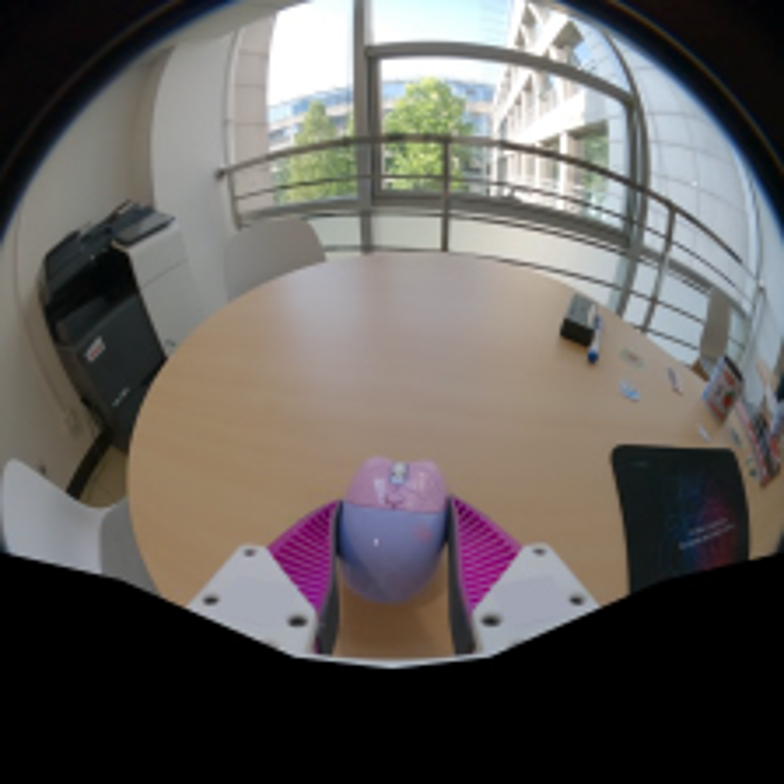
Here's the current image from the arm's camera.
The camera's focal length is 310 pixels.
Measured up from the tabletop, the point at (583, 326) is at 3 centimetres.
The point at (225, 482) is 0 centimetres above the tabletop.
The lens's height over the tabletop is 21 centimetres.
